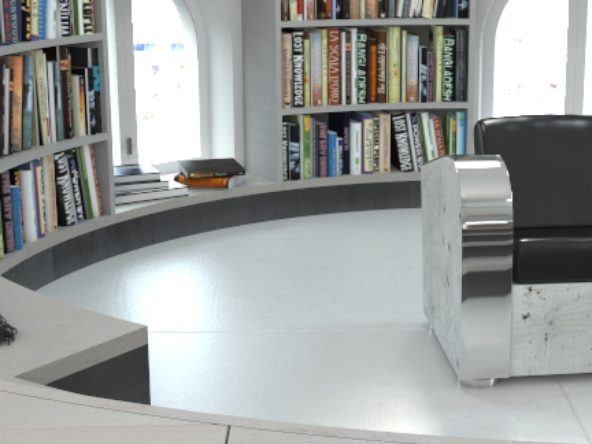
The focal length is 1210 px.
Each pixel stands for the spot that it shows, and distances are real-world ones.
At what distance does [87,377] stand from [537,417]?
56.3 inches

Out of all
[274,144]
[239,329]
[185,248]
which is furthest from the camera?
[274,144]

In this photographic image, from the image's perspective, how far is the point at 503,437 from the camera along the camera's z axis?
3193 mm

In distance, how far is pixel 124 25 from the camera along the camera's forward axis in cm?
960

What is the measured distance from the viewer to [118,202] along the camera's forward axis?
517cm

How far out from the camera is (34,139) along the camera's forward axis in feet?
15.2

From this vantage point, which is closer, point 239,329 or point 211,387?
point 211,387

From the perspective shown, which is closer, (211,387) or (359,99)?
(211,387)

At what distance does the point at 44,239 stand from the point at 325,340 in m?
1.25

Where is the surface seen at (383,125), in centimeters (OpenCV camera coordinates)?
(41, -46, 573)

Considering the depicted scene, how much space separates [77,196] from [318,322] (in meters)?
1.23

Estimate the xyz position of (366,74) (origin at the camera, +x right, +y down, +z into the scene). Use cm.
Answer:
(33, -69, 564)

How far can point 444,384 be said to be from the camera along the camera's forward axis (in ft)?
11.7

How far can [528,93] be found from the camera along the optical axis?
30.2 m

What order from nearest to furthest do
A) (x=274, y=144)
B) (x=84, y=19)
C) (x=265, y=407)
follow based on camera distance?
(x=265, y=407) → (x=84, y=19) → (x=274, y=144)

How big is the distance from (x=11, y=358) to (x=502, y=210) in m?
1.57

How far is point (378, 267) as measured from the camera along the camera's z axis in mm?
4809

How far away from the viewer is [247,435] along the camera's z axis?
1547 mm

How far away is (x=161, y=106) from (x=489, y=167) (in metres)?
23.0

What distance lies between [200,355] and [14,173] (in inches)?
44.2

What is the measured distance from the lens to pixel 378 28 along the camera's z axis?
5.83 metres

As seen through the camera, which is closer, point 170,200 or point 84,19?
point 84,19

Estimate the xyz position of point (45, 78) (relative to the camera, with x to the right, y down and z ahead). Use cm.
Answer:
(-93, -53, 464)
